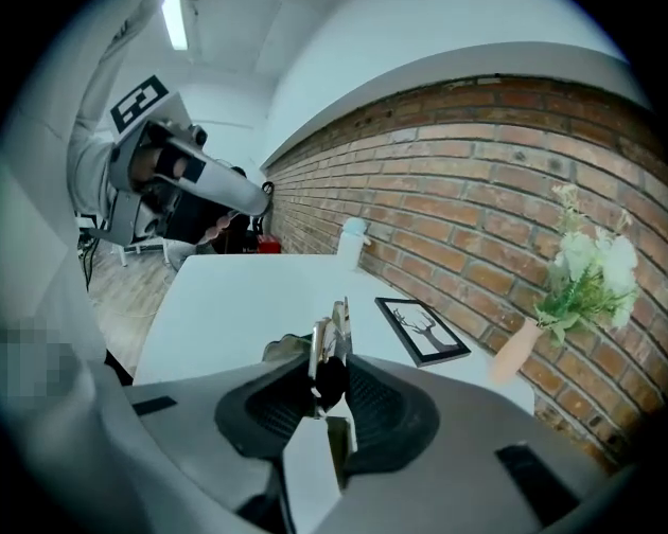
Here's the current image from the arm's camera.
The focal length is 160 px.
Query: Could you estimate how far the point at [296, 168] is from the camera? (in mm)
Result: 1219
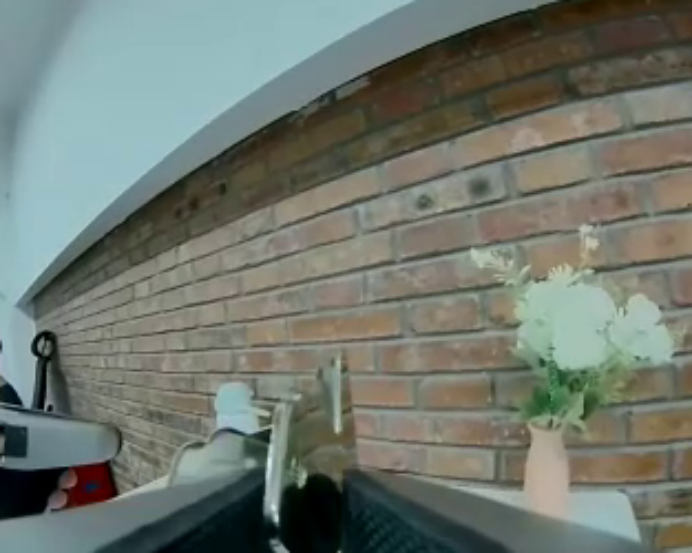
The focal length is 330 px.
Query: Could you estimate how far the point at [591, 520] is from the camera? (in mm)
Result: 304
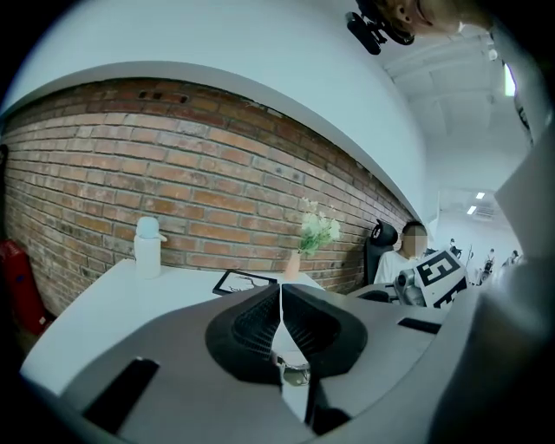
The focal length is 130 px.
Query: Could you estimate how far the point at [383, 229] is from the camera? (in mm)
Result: 693
